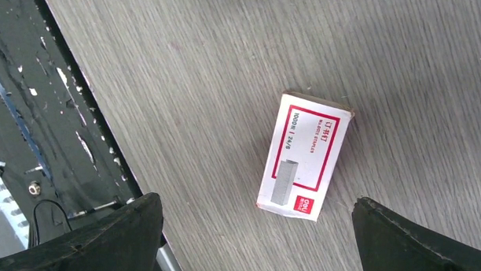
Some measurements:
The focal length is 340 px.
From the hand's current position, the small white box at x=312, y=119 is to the right.
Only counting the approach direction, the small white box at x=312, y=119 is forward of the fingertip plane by 1.9 inches.
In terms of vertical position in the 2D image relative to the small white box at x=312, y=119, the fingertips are further down.
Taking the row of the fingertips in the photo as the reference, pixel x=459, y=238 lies below it.
